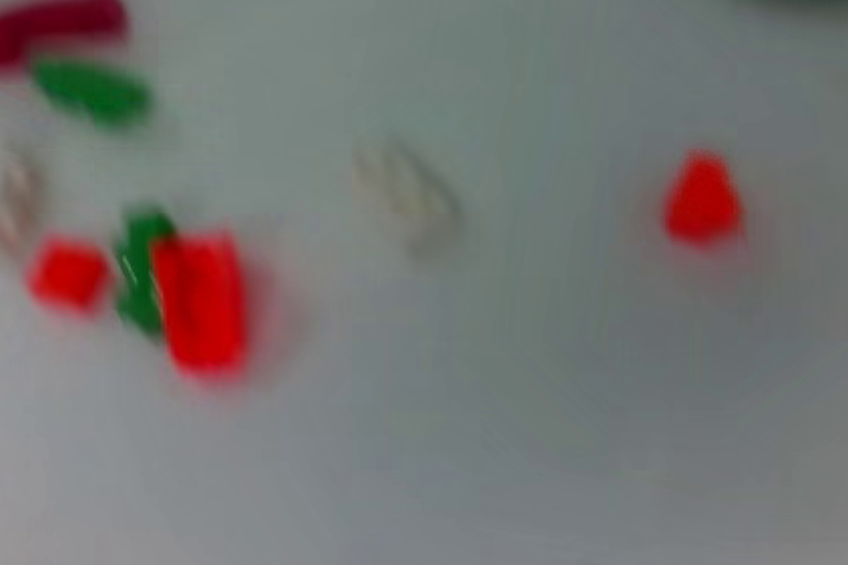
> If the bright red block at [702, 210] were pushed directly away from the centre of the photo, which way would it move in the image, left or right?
Right.
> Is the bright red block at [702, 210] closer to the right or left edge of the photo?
Right.
